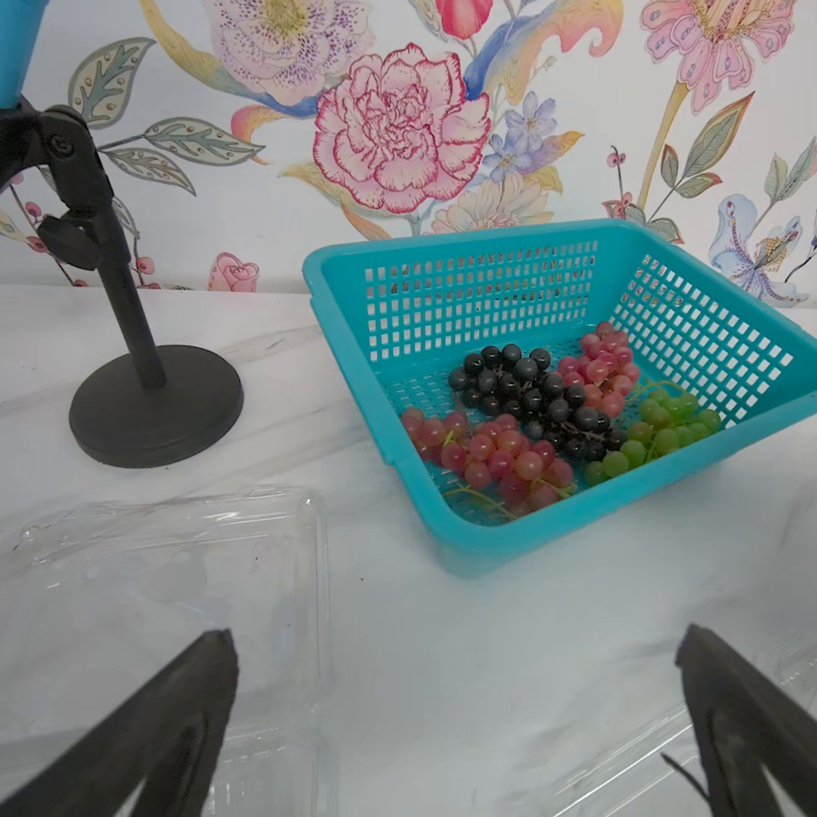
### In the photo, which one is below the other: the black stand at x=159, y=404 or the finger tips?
The finger tips

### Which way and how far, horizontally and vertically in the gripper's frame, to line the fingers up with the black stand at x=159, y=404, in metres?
0.214 to the left, then 0.063 down

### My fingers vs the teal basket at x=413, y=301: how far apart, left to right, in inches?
1.5 to the left

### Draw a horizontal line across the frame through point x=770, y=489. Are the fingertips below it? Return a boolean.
True

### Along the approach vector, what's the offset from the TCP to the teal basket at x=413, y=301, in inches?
12.5

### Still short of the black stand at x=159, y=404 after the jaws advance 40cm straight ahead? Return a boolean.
False

